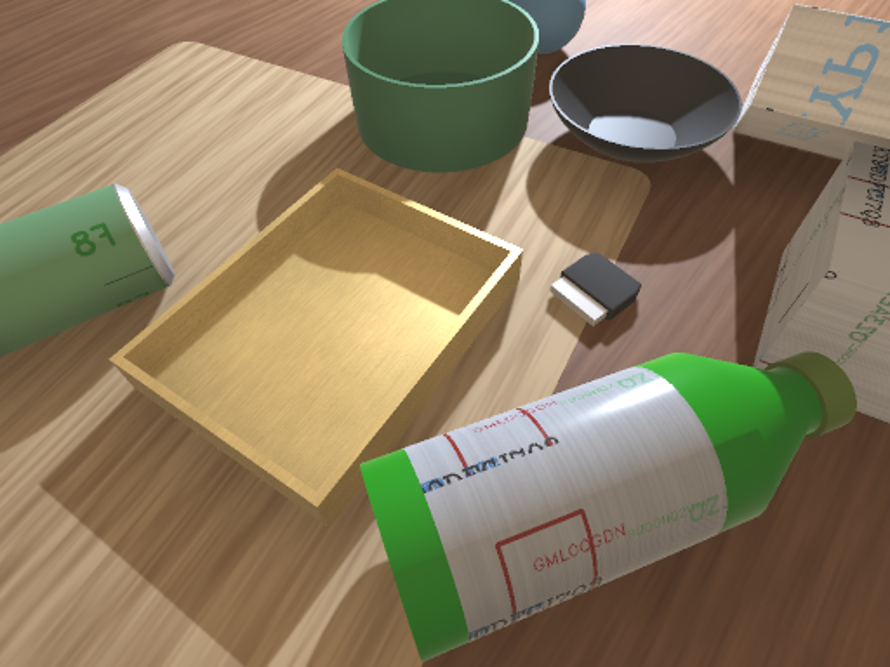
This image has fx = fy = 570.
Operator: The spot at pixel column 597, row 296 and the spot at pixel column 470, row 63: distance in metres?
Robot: about 0.22 m
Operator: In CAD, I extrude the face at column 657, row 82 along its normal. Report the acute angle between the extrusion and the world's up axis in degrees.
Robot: about 43 degrees
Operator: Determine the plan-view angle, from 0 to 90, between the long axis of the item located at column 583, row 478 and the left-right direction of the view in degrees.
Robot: about 21 degrees
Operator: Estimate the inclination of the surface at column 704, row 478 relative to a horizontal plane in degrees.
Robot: about 38 degrees
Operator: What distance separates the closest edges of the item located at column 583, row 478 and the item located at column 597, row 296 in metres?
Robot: about 0.05 m
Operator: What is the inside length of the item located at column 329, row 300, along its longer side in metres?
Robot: about 0.14 m
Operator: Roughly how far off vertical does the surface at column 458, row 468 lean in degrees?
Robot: about 74 degrees
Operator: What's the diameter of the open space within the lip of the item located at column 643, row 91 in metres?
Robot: about 0.11 m
